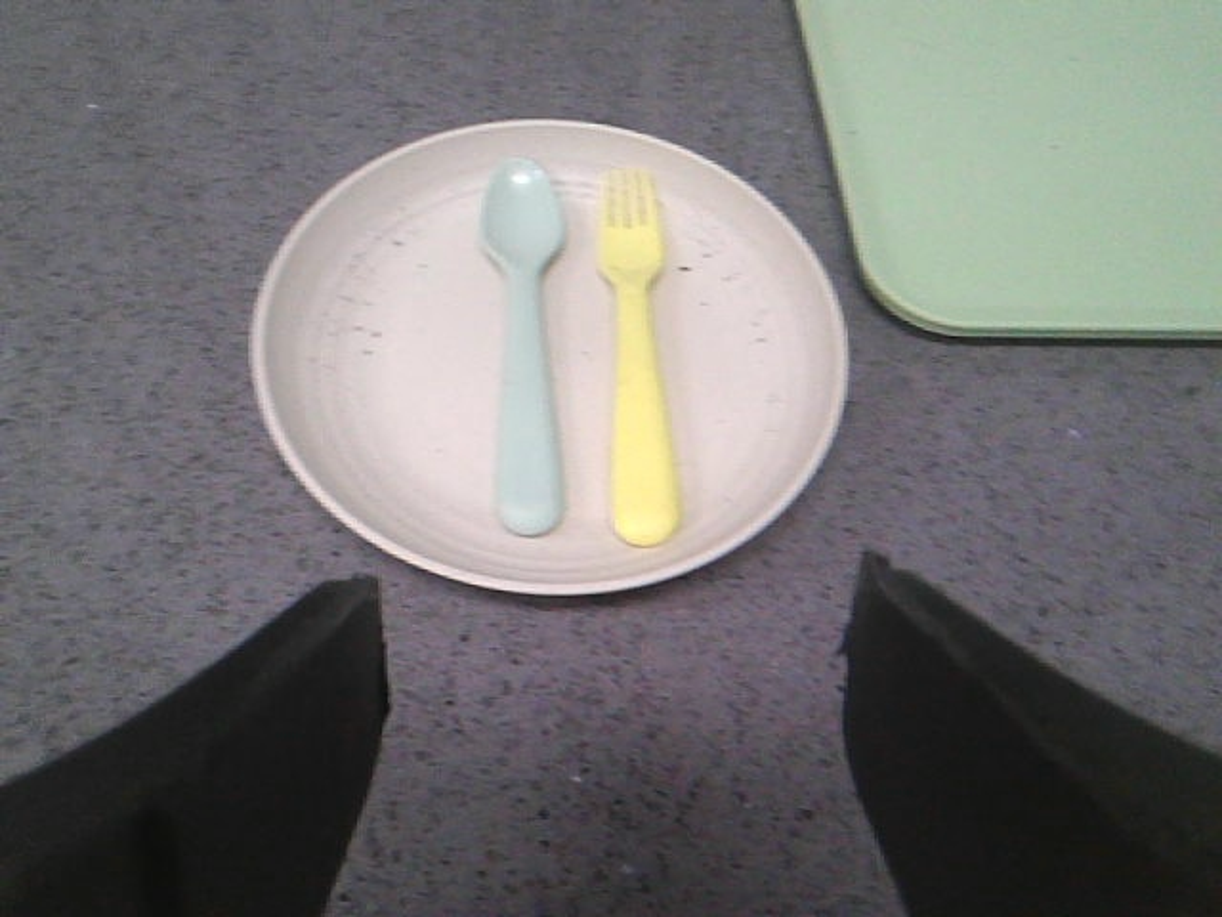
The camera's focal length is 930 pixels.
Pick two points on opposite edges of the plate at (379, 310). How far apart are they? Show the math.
True size ~ 19.8 cm
Edges: (251, 357), (846, 357)
Size in pixels = 846 - 251 = 595 px
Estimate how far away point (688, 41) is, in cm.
44.8
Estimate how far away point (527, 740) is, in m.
0.271
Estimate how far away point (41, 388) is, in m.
0.327
